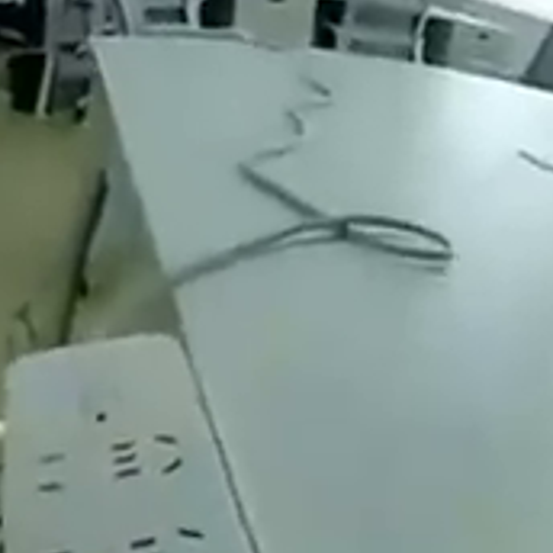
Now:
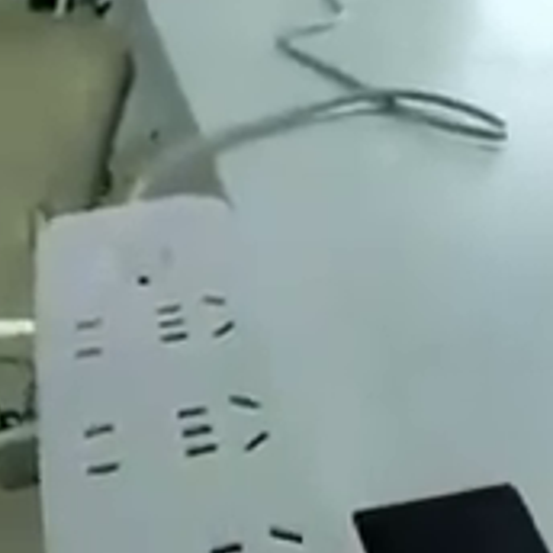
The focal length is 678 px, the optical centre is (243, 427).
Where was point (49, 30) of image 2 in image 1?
[29, 132]
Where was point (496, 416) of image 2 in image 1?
[429, 537]
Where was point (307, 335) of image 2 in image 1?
[252, 467]
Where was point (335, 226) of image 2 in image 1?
[285, 358]
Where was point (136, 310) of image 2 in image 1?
[94, 446]
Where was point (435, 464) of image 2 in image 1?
out of view
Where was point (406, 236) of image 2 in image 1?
[351, 365]
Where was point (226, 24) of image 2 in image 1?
[192, 147]
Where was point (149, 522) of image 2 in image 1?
out of view
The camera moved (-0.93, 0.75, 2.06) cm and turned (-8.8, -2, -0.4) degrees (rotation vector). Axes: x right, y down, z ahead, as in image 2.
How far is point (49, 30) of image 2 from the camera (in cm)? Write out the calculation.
In image 1: (29, 132)
Lens distortion: too large to triangulate
Depth: about 263.9 cm
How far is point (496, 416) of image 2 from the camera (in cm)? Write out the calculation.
In image 1: (429, 537)
Lens distortion: too large to triangulate
Depth: about 20.8 cm
